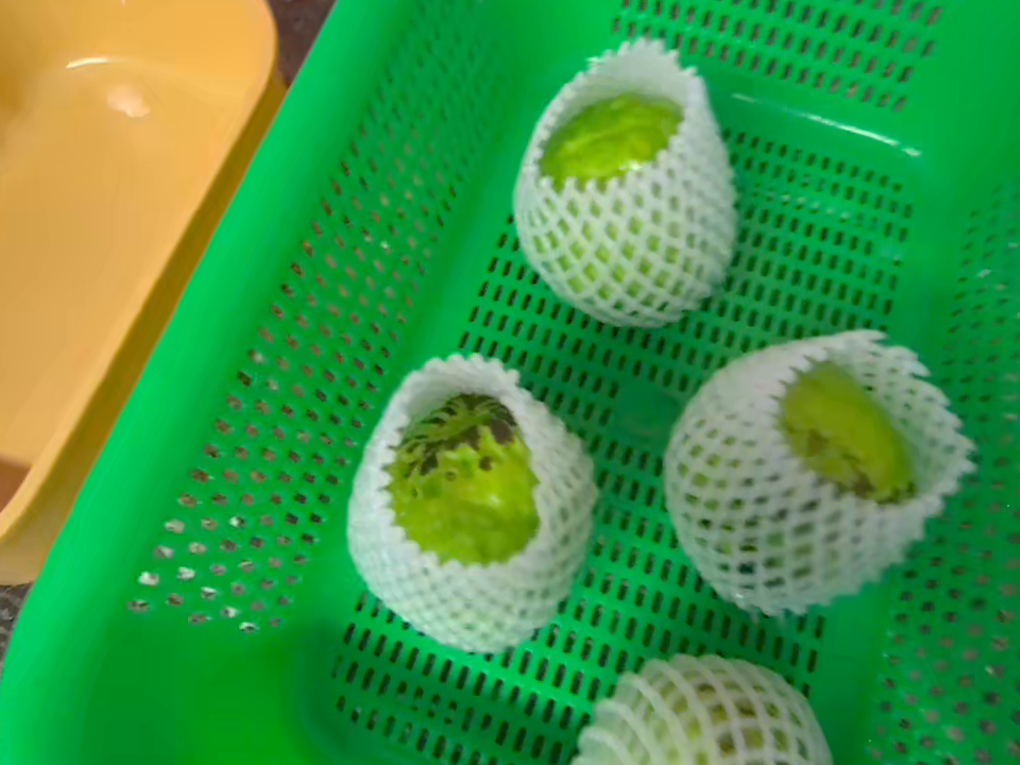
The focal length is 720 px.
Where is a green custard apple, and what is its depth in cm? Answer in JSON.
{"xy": [459, 478], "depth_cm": 20.2}
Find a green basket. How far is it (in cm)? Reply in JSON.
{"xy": [934, 31], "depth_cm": 28.3}
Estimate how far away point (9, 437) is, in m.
0.288
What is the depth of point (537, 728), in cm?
25.3
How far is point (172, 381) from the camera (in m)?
0.194
